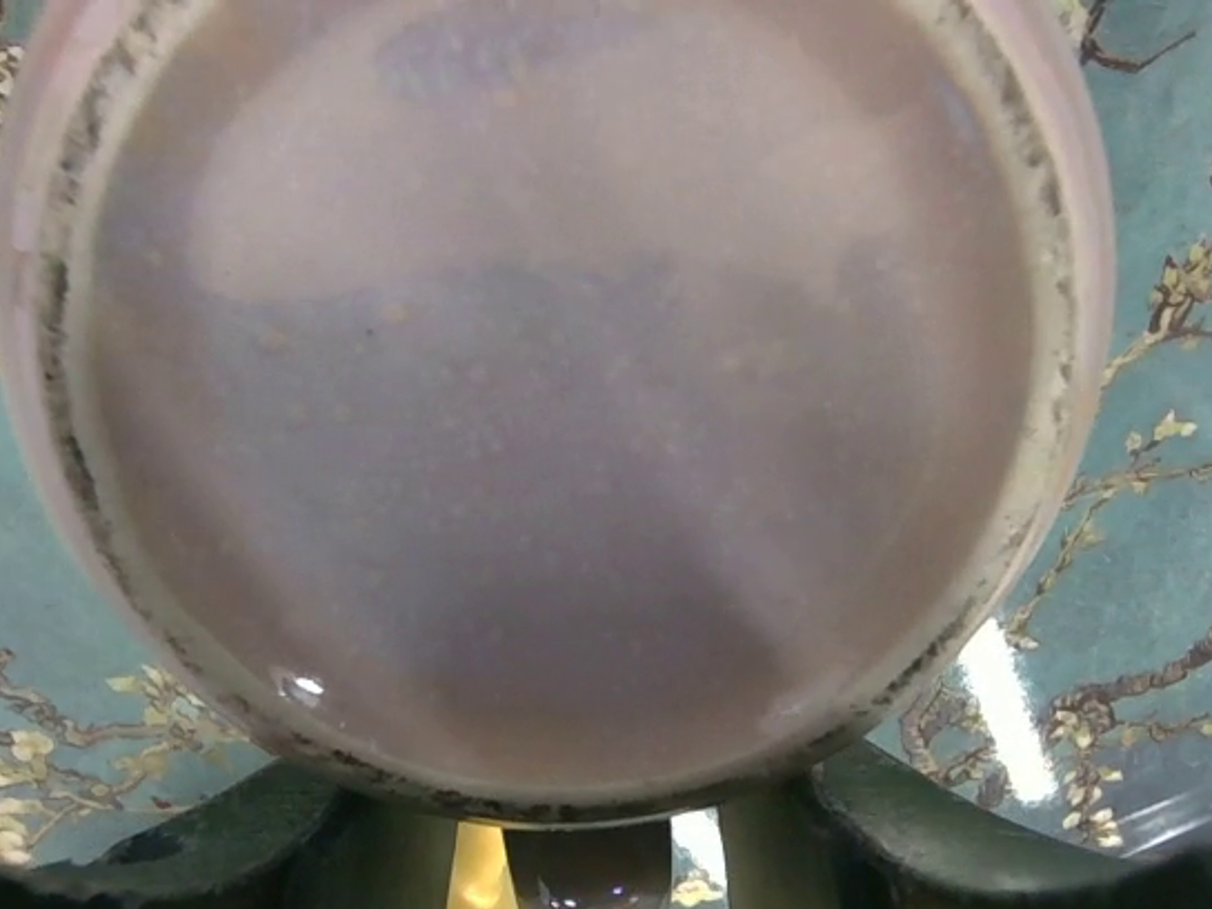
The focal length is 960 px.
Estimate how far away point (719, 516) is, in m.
0.07
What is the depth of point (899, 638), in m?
0.08
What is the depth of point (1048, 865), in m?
0.07
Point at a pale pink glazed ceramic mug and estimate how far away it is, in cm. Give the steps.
Position in the image: (552, 327)
Endpoints: (32, 470), (1073, 470)
Size in the image = 1073 − 32 = 1041 px
Real size ≈ 8.0 cm
Distance from the camera = focal length × real size ÷ size in the image = 960 × 8.0 ÷ 1041 = 7.4 cm
